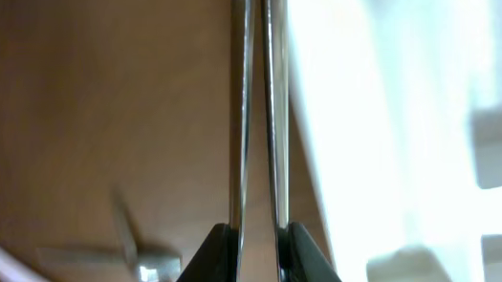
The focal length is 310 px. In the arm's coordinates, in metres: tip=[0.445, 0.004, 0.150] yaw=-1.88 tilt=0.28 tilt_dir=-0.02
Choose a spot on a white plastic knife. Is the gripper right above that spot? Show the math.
White plastic knife: pixel (22, 280)
Where the gripper would land: (277, 136)
Gap right in the image ≈ -0.240 m
Gap up in the image ≈ -0.147 m
Image right, in the arm's axes = (cos(yaw), sin(yaw)) = (cos(-1.88), sin(-1.88)) = (-0.304, -0.953)
Image up, in the arm's axes = (-sin(yaw), cos(yaw)) = (0.953, -0.304)
Move = gap right × image right + gap up × image up = -0.240 × (-0.304, -0.953) + (-0.147) × (0.953, -0.304) = (-0.067, 0.273) m
New position = tip + move = (0.445, 0.004) + (-0.067, 0.273) = (0.378, 0.277) m
Length of the move = √((-0.067)² + 0.273²) = 0.281 m
Lined up (within 0.02 m)? 0.281 ≥ 0.02, so no
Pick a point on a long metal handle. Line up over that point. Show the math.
Long metal handle: pixel (240, 129)
Where the gripper would land: (277, 136)
Gap right in the image ≈ -0.029 m
Gap up in the image ≈ 0.004 m
Image right, in the arm's axes = (cos(yaw), sin(yaw)) = (cos(-1.88), sin(-1.88)) = (-0.304, -0.953)
Image up, in the arm's axes = (-sin(yaw), cos(yaw)) = (0.953, -0.304)
Move = gap right × image right + gap up × image up = -0.029 × (-0.304, -0.953) + 0.004 × (0.953, -0.304) = (0.013, 0.026) m
New position = tip + move = (0.445, 0.004) + (0.013, 0.026) = (0.458, 0.030) m
Length of the move = √(0.013² + 0.026²) = 0.029 m
Already lined up (within 0.02 m)? 0.029 ≥ 0.02, so no
